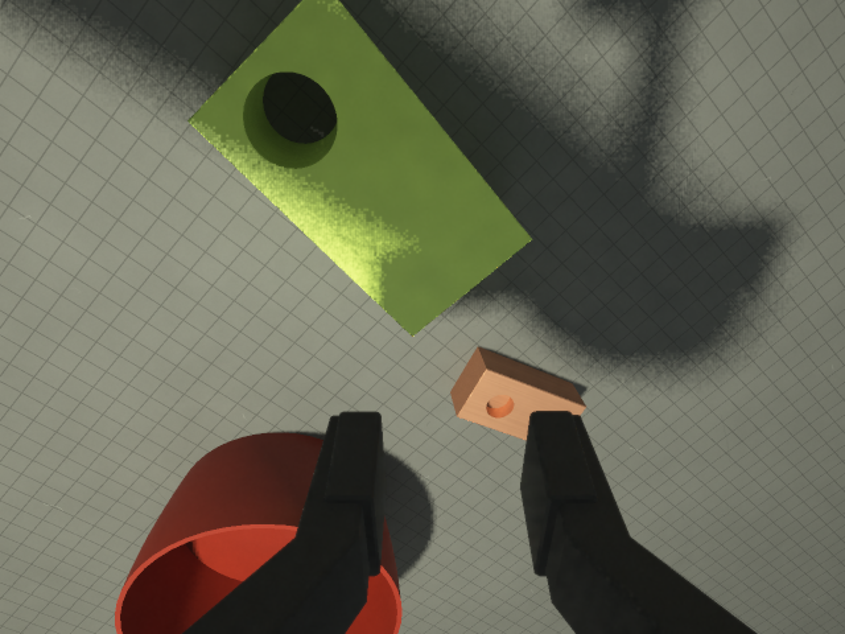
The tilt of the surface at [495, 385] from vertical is 90°.
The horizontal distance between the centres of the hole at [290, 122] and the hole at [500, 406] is 17.6 cm.
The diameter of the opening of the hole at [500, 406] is 1.5 cm.
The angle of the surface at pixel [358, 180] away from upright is 90°.
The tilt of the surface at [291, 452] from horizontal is 81°.
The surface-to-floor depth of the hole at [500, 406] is 0.9 cm.
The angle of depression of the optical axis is 62°.
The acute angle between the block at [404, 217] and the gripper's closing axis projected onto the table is 50°.
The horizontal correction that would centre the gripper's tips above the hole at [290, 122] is 6.3 cm.
